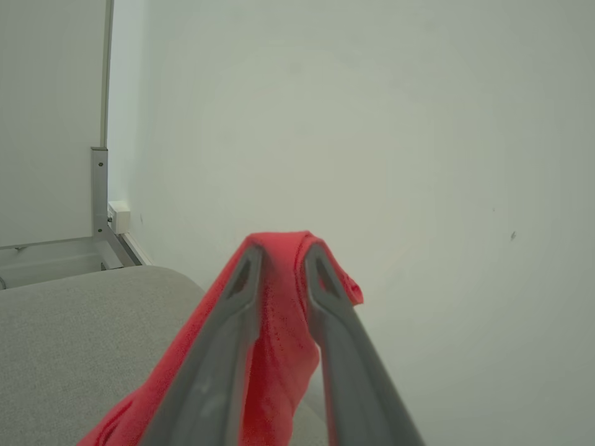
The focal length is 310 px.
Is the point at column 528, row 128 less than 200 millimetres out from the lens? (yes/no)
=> No.
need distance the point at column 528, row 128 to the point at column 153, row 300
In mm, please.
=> Around 487 millimetres.
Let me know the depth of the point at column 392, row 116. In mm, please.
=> Around 392 millimetres.
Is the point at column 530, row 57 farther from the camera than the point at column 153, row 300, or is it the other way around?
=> The point at column 153, row 300.
